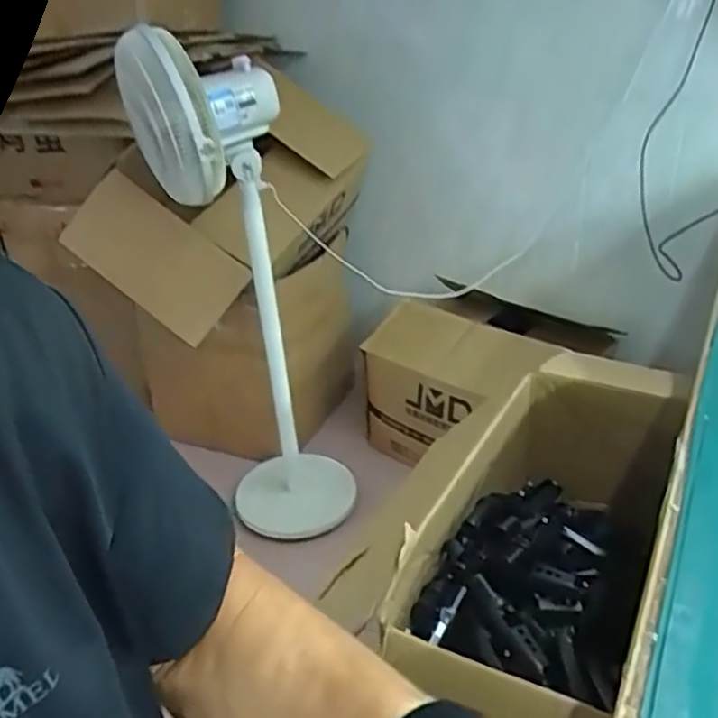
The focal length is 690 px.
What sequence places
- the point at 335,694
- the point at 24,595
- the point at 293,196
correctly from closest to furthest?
the point at 24,595 < the point at 335,694 < the point at 293,196

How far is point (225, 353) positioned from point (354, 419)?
39.8 centimetres

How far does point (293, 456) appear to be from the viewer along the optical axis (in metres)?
1.695

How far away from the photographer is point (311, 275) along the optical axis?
5.630 feet

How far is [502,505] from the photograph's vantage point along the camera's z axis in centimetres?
90.3

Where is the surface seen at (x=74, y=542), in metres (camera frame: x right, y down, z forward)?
(-0.109, 0.070, 0.264)

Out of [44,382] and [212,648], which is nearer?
[44,382]

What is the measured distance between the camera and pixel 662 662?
42.0cm

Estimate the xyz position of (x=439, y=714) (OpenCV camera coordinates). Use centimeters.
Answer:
(3.8, 16.8, 32.6)

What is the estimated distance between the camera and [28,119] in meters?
1.585

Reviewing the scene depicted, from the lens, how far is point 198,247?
149.0 centimetres

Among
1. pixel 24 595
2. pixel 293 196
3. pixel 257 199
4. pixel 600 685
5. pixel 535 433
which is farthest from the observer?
pixel 293 196

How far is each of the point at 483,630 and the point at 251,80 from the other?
0.961m

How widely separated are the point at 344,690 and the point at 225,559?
10.3 centimetres

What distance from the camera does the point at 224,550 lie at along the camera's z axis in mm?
401

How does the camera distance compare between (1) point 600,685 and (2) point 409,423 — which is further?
(2) point 409,423

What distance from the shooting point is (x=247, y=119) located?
120.2 cm

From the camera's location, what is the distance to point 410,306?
1.768 meters

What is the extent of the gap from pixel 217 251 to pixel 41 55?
56.3cm

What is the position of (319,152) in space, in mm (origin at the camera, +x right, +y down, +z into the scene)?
(-91, -476, 1590)

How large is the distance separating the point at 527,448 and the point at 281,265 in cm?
77.4

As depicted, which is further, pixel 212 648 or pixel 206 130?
pixel 206 130

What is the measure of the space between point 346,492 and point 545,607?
0.900m
